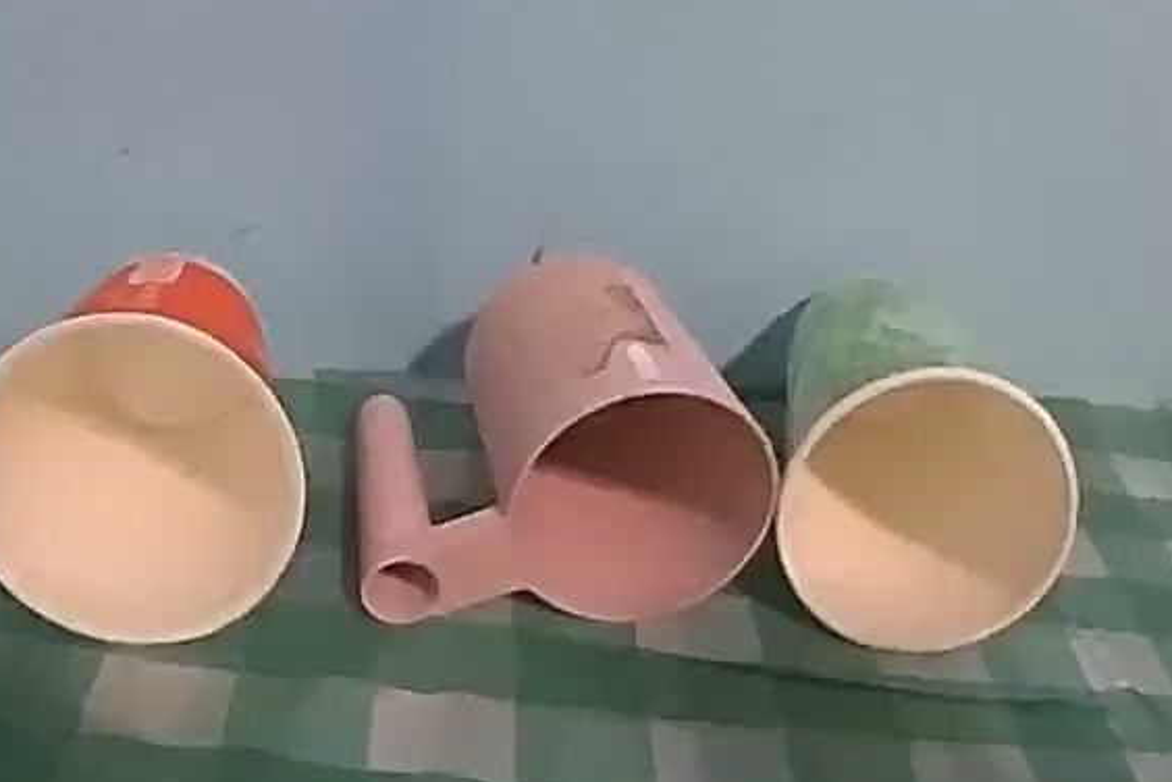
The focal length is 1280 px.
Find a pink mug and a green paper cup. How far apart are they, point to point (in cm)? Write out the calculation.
Pink mug: at (634, 479), depth ~ 37.3 cm
Green paper cup: at (934, 487), depth ~ 37.5 cm
Offset in the image plane ~ 9.4 cm
Depth offset = 37.5 - 37.3 = 0.2 cm
Total distance = sqrt(offset in the image plane**2 + depth offset**2) = sqrt(9.4**2 + 0.2**2) = 9.4 cm
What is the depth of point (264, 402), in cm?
29.7
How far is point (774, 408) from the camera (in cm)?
46.6
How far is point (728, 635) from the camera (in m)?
0.351
